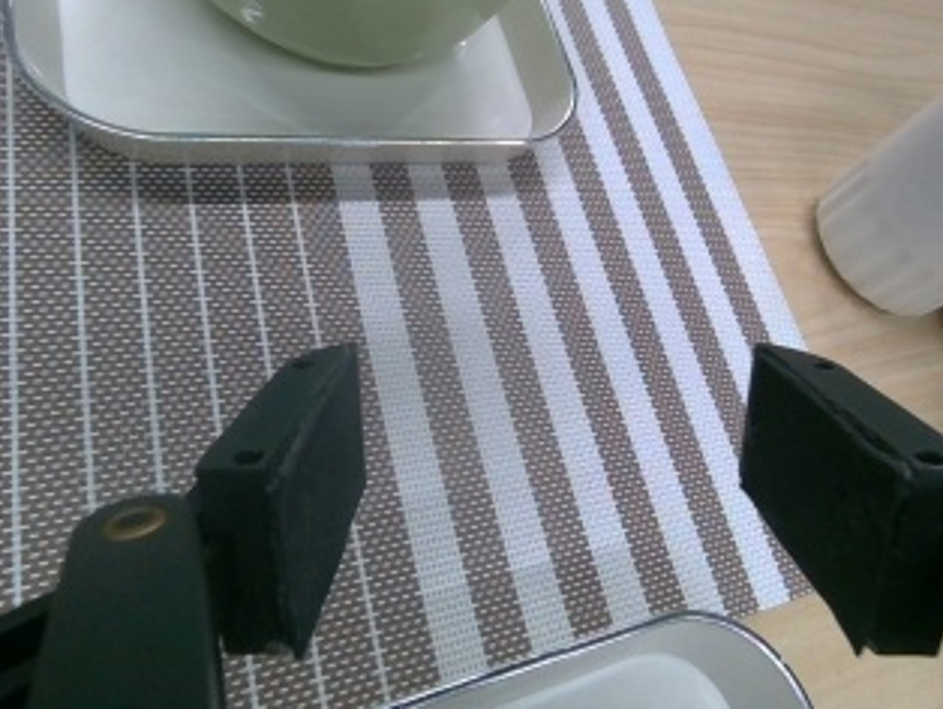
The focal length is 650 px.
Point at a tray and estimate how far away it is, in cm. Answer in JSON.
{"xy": [307, 115], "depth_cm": 18.7}
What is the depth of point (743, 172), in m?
0.25
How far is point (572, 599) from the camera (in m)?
0.16
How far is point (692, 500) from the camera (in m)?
0.18
